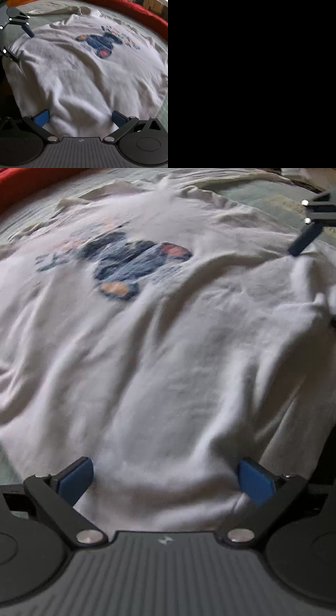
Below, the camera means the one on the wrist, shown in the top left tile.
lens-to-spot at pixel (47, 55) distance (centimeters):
20
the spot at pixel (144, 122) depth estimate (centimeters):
8
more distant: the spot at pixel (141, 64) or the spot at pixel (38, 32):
spot at pixel (38, 32)
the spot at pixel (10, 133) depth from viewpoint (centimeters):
5
